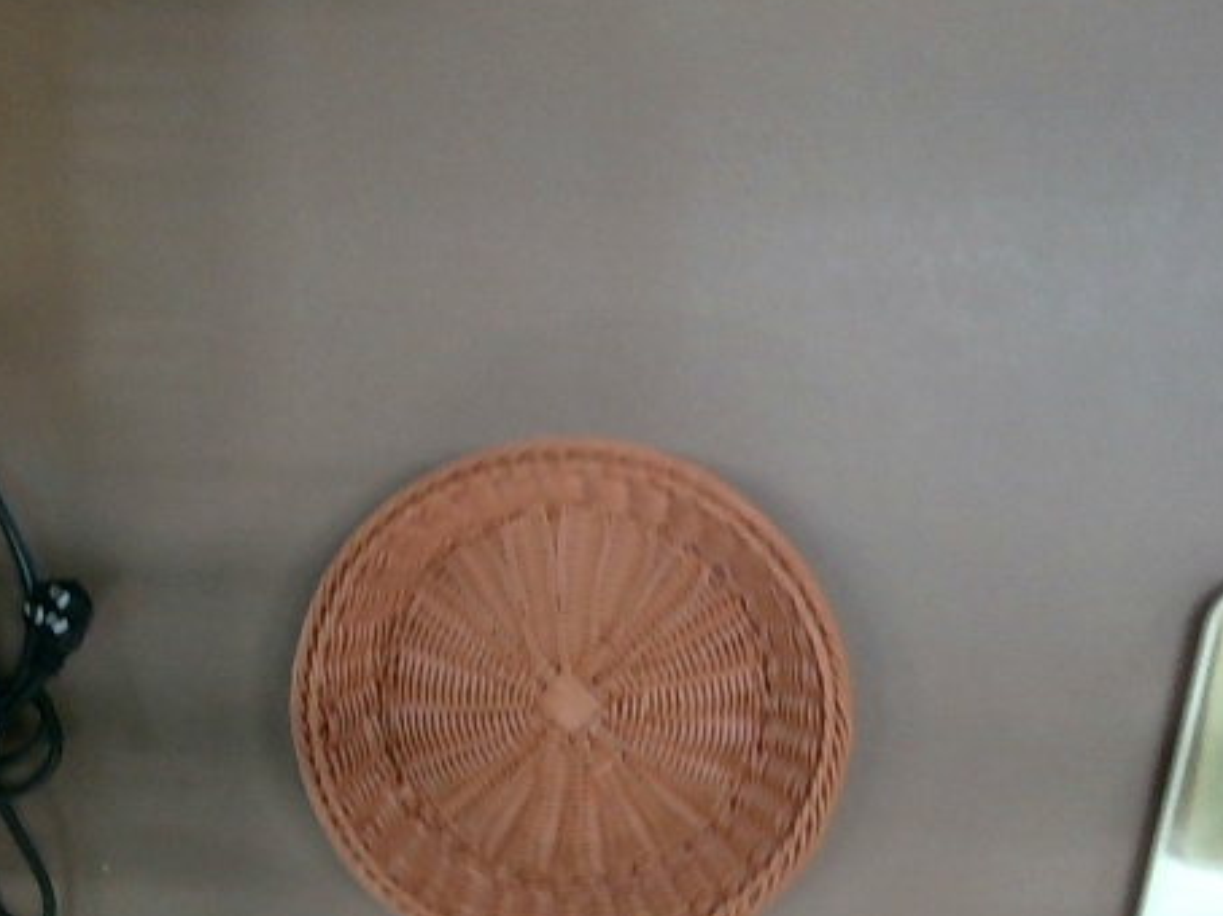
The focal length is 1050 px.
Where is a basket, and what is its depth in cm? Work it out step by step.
Location: (575, 696)
Edges: (292, 707), (849, 707)
Span in pixels = 849 - 292 = 557 px
Actual span ~ 29.1 cm
Depth = focal length * actual span / span in pixels = 1050 * 29.1 / 557 = 54.9 cm
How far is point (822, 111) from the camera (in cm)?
53.1
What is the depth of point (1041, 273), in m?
0.540
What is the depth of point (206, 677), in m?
0.613
